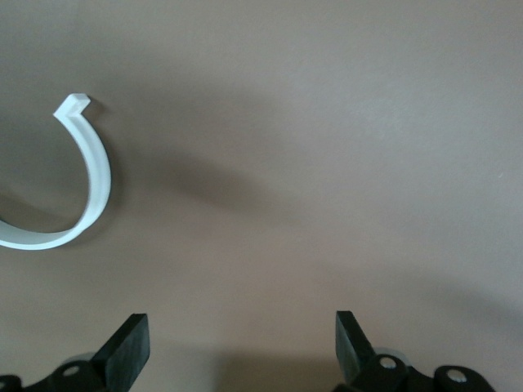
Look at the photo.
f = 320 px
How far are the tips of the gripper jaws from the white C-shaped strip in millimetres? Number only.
287
